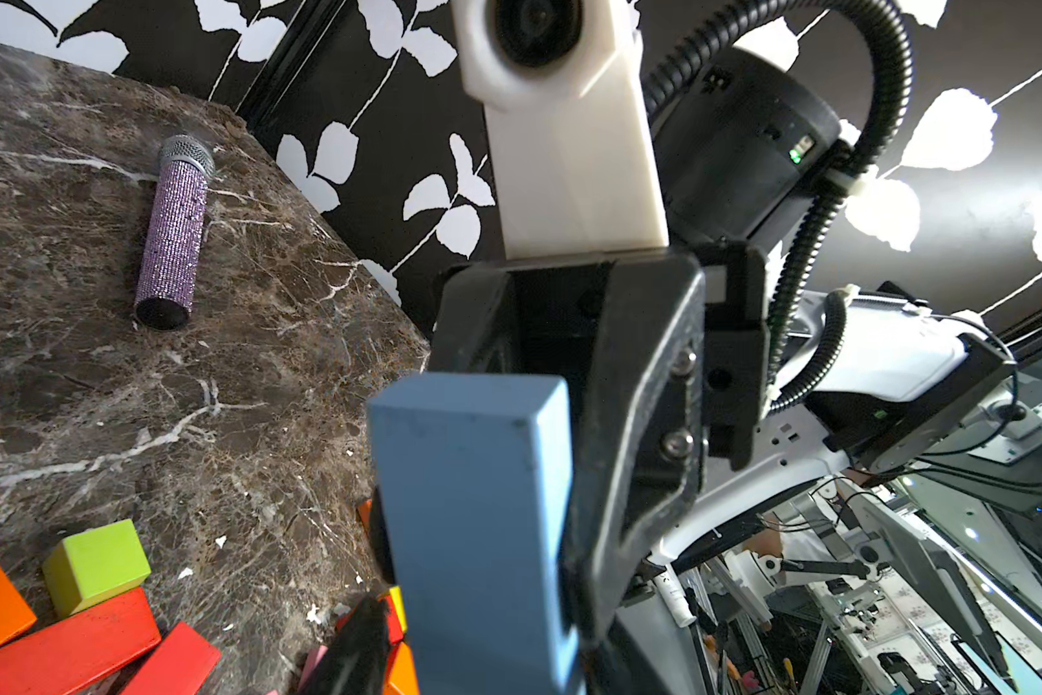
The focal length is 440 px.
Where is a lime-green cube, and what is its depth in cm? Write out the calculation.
Pixel: (95, 566)
Opposite edges: (81, 532), (107, 599)
Span in the image = sqrt((107 - 81)^2 + (599 - 532)^2) = 72 px
Real span: about 3.3 cm
Distance = focal length * real span / span in the image = 440 * 3.3 / 72 = 20.2 cm
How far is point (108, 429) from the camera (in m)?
0.28
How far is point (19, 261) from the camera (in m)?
0.30
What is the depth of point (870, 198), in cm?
62.2
